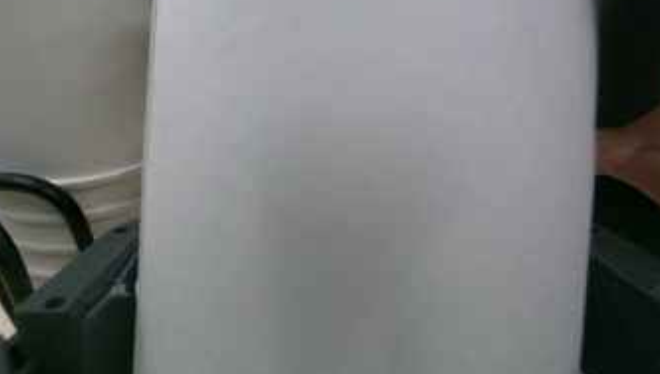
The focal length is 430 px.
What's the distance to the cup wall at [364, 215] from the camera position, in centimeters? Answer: about 5.4 cm
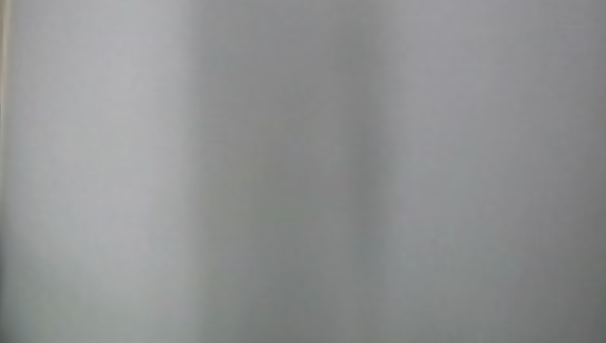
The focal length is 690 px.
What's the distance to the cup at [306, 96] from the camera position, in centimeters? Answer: about 5.6 cm
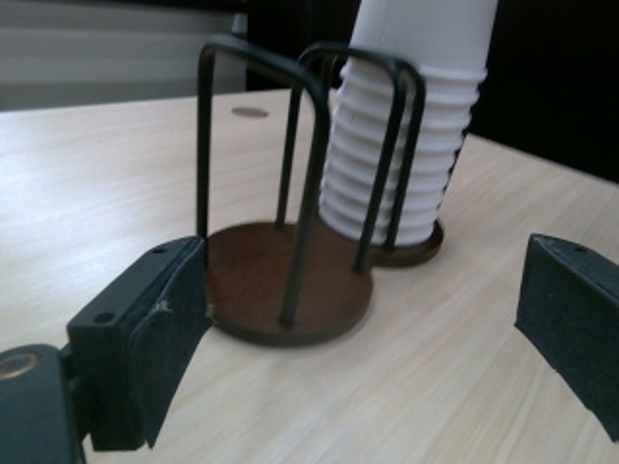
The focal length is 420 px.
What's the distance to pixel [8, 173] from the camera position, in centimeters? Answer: about 32.4 cm
